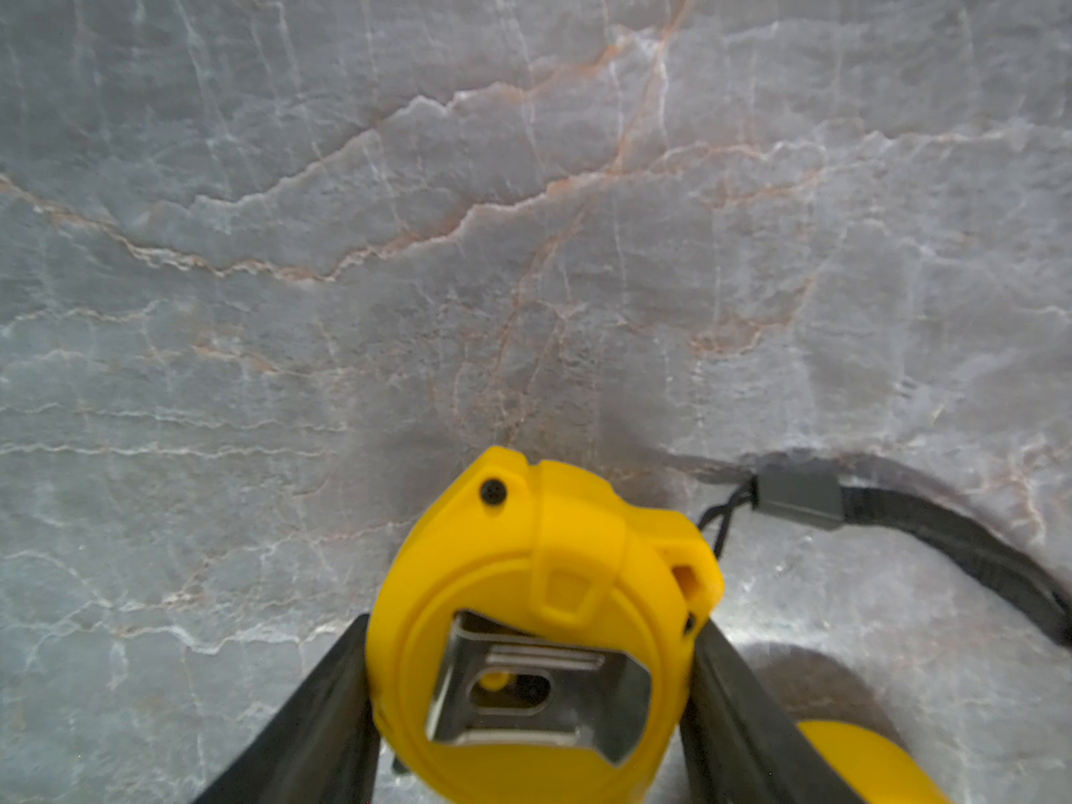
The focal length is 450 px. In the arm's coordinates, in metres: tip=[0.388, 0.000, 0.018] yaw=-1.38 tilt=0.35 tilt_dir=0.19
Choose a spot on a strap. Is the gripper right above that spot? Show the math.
Strap: pixel (961, 539)
Spot straight below the gripper: (525, 644)
Gap right in the picture ≈ 0.093 m
Gap up in the picture ≈ 0.020 m
Picture right, in the arm's axes = (cos(yaw), sin(yaw)) = (cos(-1.38), sin(-1.38)) = (0.190, -0.982)
Picture up, in the arm's axes = (-sin(yaw), cos(yaw)) = (0.982, 0.190)
Move = gap right · picture right + gap up · picture up = 0.093 · (0.190, -0.982) + 0.020 · (0.982, 0.190) = (0.037, -0.088) m
New position = tip + move = (0.388, 0.000) + (0.037, -0.088) = (0.425, -0.088) m
Distance to move = √(0.037² + (-0.088)²) = 0.095 m
Lined up (within 0.02 m)? 0.095 ≥ 0.02, so no
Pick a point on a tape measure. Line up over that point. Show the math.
Tape measure: pixel (529, 550)
Spot straight below the gripper: (525, 644)
Gap right in the picture ≈ 0.001 m
Gap up in the picture ≈ 0.029 m
Picture right, in the arm's axes = (cos(yaw), sin(yaw)) = (cos(-1.38), sin(-1.38)) = (0.190, -0.982)
Picture up, in the arm's axes = (-sin(yaw), cos(yaw)) = (0.982, 0.190)
Move = gap right · picture right + gap up · picture up = 0.001 · (0.190, -0.982) + 0.029 · (0.982, 0.190) = (0.029, 0.005) m
New position = tip + move = (0.388, 0.000) + (0.029, 0.005) = (0.417, 0.005) m
Distance to move = √(0.029² + 0.005²) = 0.029 m
Lined up to begin with (within 0.02 m)? 0.029 ≥ 0.02, so no
